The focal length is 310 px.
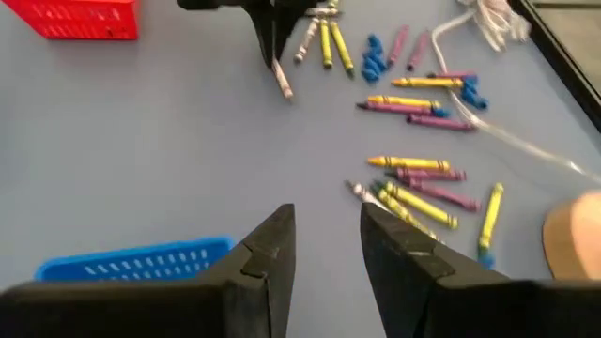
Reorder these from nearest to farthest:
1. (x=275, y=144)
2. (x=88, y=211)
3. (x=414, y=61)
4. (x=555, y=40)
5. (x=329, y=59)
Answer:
(x=88, y=211) < (x=275, y=144) < (x=329, y=59) < (x=414, y=61) < (x=555, y=40)

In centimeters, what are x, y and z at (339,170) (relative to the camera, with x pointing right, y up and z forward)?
(4.2, -0.2, 30.6)

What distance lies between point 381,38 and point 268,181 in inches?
10.36

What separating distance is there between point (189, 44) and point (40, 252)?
0.800ft

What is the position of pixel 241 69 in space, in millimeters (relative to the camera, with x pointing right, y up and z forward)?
(-63, 111, 342)

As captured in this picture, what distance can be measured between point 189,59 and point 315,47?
0.15 meters

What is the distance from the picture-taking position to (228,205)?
270mm

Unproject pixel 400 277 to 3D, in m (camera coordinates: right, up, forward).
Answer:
(0.025, -0.027, 0.075)

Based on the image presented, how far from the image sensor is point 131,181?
0.26 m

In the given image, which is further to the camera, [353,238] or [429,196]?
[429,196]

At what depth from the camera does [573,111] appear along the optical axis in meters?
0.41

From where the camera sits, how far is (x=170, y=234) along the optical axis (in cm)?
25.0

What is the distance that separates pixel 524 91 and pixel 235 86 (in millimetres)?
389

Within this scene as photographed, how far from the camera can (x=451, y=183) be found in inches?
12.74

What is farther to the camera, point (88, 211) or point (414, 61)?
point (414, 61)

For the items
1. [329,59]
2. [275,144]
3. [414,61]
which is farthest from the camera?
[414,61]

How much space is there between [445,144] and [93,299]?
36.9 cm

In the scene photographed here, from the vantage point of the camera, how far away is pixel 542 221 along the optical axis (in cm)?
32.4

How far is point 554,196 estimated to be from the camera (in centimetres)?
34.2

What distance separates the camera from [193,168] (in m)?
0.28

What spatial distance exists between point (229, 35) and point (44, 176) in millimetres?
236

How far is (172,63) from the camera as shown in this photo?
328mm

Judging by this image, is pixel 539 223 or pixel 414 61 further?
pixel 414 61
